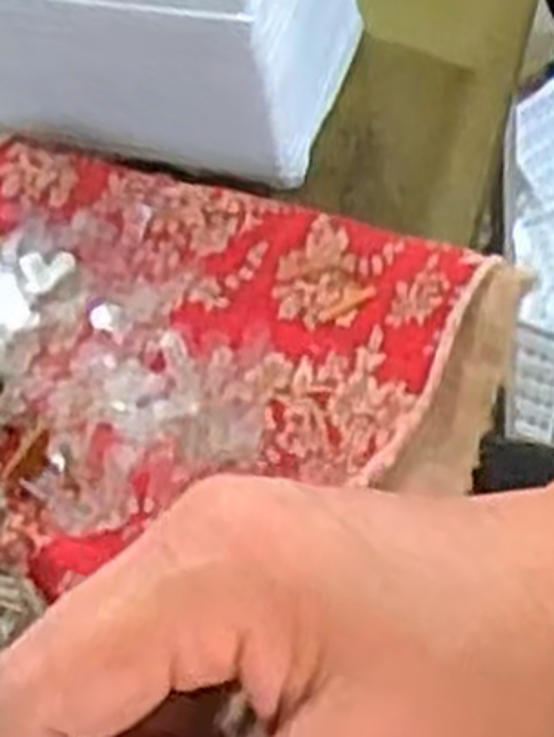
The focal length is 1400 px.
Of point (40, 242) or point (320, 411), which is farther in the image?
point (40, 242)

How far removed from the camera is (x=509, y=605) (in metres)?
0.252

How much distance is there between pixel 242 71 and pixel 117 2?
4.7 centimetres

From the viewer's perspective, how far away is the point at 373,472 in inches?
16.61

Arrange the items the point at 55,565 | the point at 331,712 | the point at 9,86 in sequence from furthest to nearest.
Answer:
the point at 9,86, the point at 55,565, the point at 331,712

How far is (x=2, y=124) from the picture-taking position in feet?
1.760

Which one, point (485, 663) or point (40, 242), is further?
point (40, 242)

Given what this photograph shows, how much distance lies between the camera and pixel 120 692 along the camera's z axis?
0.779 feet

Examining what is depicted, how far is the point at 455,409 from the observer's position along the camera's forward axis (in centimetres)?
44.1

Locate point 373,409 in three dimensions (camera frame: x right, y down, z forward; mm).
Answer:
(30, 13, 439)

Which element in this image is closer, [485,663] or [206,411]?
[485,663]

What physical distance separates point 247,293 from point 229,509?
232 millimetres

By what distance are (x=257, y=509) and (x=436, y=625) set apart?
0.037m

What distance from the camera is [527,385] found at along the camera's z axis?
0.951m

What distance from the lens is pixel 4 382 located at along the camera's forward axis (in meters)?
0.460

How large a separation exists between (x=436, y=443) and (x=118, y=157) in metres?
0.179

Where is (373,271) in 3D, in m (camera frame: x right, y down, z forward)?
(0.032, -0.033, 0.469)

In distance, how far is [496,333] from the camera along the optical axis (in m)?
0.452

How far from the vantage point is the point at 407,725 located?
240 mm

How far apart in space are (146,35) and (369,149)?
0.330 feet

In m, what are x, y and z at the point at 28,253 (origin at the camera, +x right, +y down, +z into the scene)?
(-0.087, -0.040, 0.496)

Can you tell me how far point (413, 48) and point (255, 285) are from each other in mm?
138

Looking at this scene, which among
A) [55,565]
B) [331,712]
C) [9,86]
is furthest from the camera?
[9,86]
